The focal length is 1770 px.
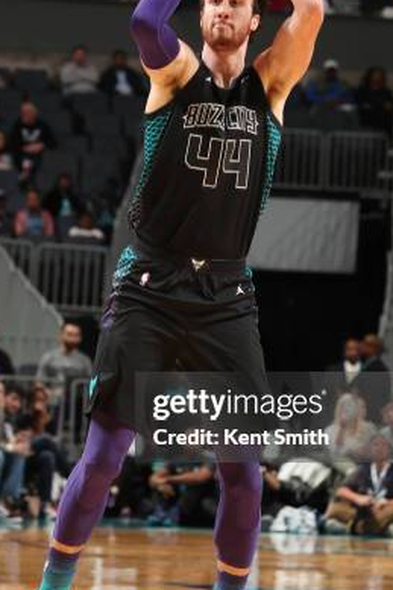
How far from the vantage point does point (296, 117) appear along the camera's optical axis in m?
24.8

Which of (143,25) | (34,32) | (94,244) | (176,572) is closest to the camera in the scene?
(143,25)

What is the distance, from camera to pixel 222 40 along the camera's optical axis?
620 centimetres

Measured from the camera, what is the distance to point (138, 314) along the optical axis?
240 inches

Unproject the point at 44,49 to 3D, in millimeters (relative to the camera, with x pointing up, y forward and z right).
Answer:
(4010, 28742, -2475)

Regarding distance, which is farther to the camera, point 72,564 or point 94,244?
point 94,244

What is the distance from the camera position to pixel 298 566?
11915mm

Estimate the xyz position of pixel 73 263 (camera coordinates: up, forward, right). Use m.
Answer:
(0.39, 21.58, -1.50)

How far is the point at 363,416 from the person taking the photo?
14021 mm

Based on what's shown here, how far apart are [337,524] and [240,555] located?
10.7m

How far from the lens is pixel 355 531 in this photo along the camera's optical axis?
16.8 m

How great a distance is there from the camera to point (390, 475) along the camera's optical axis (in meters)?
16.8

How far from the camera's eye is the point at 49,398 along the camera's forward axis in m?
18.5

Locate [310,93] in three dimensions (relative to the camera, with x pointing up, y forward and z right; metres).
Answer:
(2.99, 26.13, 1.69)

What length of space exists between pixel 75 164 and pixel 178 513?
767cm

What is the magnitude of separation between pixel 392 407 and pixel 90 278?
22.1 feet

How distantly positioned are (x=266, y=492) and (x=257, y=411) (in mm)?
11498

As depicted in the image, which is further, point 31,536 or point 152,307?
point 31,536

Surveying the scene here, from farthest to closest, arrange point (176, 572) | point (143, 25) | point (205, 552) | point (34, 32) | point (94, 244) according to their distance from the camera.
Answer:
1. point (34, 32)
2. point (94, 244)
3. point (205, 552)
4. point (176, 572)
5. point (143, 25)

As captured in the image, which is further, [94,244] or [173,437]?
[94,244]

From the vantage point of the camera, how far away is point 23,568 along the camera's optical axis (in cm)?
1073

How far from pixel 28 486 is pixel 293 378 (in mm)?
10487

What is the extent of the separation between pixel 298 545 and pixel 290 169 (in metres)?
10.3
